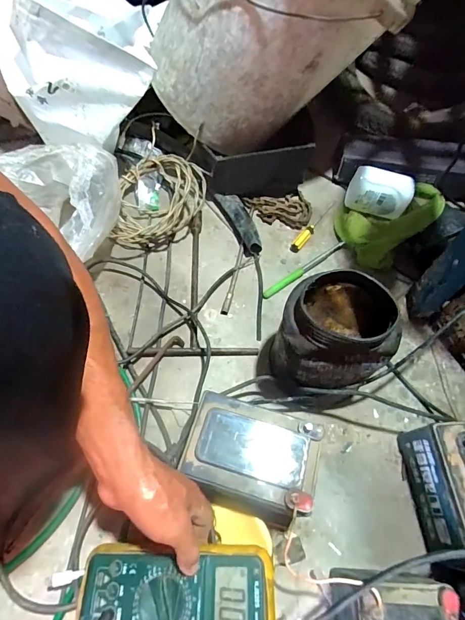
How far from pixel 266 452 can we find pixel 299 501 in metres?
0.06

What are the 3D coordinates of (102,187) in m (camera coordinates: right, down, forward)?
(-0.214, -0.201, 0.594)

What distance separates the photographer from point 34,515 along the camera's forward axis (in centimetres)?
43.6

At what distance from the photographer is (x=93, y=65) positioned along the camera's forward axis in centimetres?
54.7

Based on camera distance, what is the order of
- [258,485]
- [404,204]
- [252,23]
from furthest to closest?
[404,204], [252,23], [258,485]

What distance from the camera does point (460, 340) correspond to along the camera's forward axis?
1.854ft

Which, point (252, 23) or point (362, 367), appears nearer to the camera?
point (362, 367)

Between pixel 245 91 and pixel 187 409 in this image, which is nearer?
pixel 187 409

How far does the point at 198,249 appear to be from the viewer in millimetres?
680

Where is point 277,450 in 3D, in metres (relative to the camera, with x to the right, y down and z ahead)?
(0.051, 0.159, 0.408)

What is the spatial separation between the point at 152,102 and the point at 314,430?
749 millimetres

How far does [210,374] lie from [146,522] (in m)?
0.25

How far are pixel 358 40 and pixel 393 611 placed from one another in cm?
70.7

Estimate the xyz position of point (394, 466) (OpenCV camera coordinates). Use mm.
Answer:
(224, 216, 498)

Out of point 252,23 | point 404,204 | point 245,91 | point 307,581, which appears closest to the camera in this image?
point 307,581

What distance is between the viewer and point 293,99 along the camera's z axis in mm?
610

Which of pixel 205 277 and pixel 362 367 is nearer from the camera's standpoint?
pixel 362 367

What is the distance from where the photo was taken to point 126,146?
807 mm

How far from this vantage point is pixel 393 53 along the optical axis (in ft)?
3.37

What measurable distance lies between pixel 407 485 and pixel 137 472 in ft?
1.24

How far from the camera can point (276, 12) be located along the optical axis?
18.80 inches

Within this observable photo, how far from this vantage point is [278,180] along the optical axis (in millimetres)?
726

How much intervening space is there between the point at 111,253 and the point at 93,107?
0.779ft
